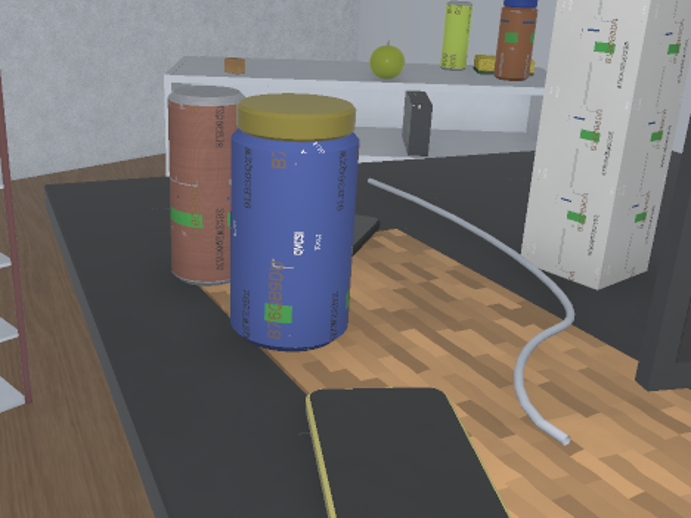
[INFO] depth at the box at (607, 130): 23.6 inches
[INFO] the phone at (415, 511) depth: 14.1 inches
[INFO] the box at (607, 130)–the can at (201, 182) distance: 11.2 inches
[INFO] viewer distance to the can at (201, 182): 22.0 inches
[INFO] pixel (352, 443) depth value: 15.8 inches
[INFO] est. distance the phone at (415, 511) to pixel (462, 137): 59.7 inches
